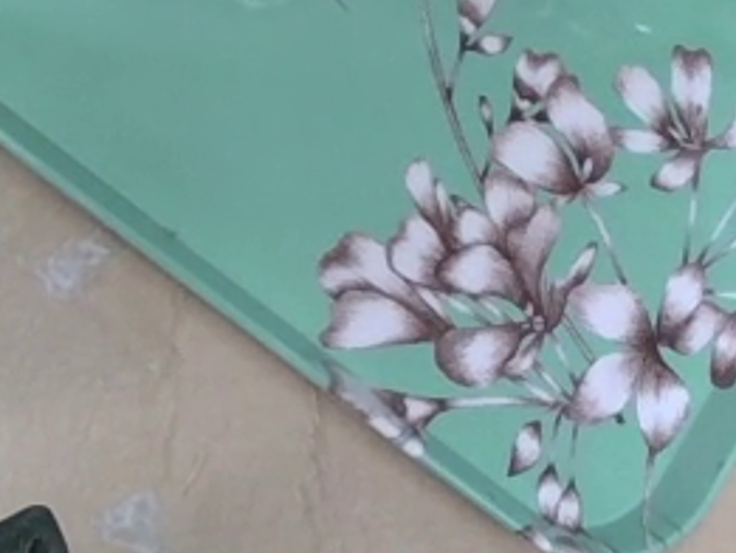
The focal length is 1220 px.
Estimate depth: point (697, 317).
383mm, roughly.
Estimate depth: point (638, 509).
365mm, roughly.
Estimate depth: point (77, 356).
325mm, roughly.
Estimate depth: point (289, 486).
338mm, roughly.
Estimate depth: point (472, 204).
362mm, roughly.
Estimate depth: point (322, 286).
344mm, roughly.
